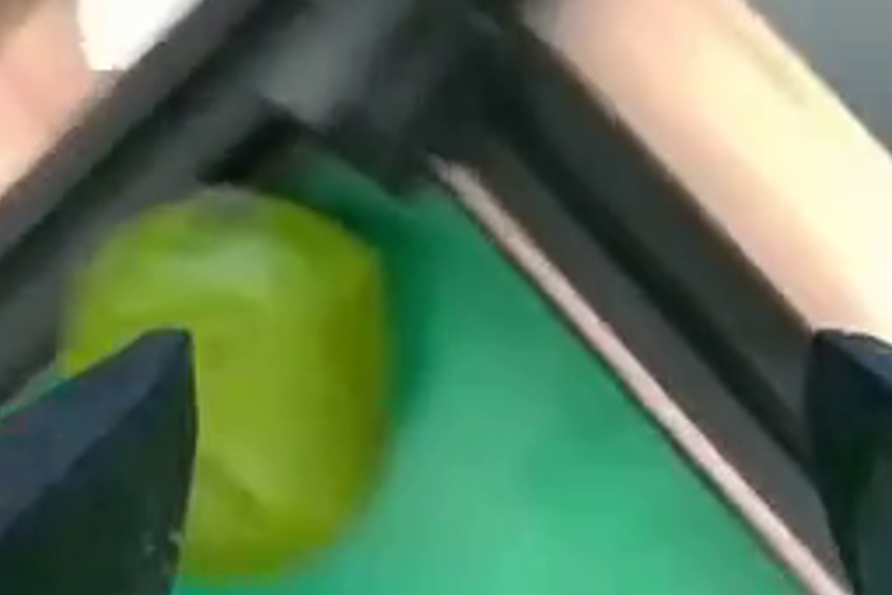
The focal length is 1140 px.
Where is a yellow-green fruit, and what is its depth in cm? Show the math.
Position in the image: (239, 271)
Edges: (157, 209), (345, 524)
Size in the image = sqrt((345 - 157)**2 + (524 - 209)**2) = 367 px
Actual size ~ 4.8 cm
Depth = focal length * actual size / size in the image = 1140 * 4.8 / 367 = 14.9 cm
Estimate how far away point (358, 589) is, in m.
0.186
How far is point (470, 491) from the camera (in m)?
0.182
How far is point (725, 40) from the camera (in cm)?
16.5
